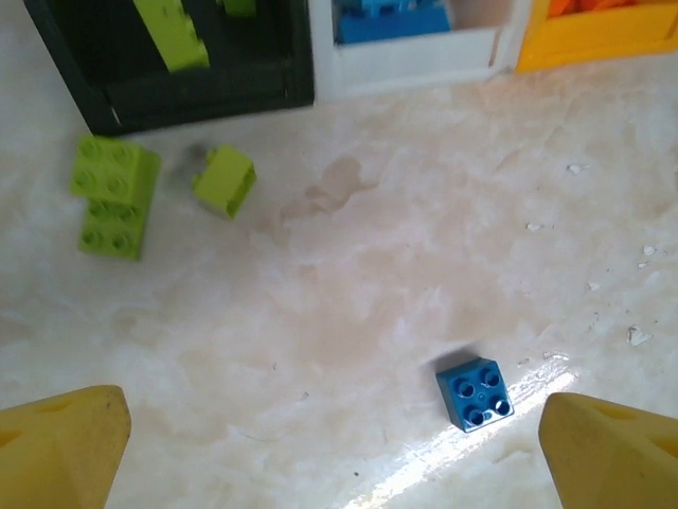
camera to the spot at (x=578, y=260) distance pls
0.269 m
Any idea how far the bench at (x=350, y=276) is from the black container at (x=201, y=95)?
0.130 m
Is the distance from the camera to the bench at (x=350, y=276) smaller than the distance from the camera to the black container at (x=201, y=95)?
no
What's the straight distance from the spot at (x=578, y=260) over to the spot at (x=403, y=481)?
0.178 m
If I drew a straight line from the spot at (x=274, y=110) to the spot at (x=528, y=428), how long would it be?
0.241 m
